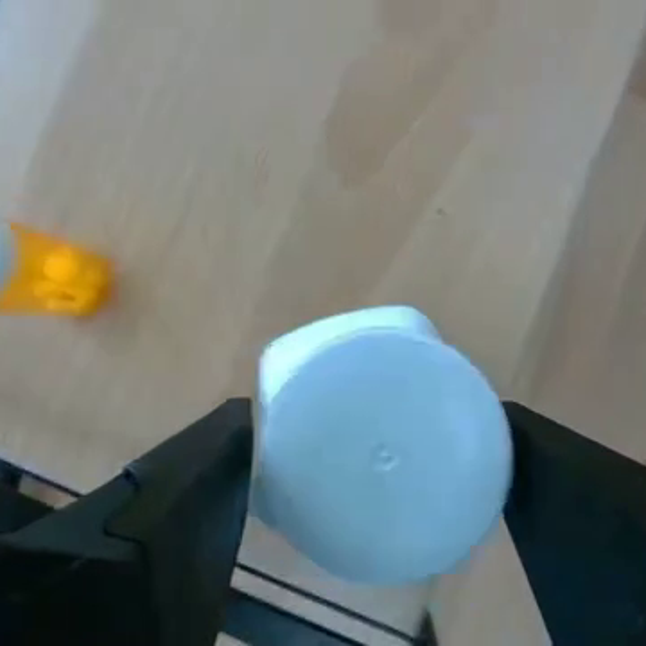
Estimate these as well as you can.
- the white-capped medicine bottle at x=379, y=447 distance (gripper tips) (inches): 1
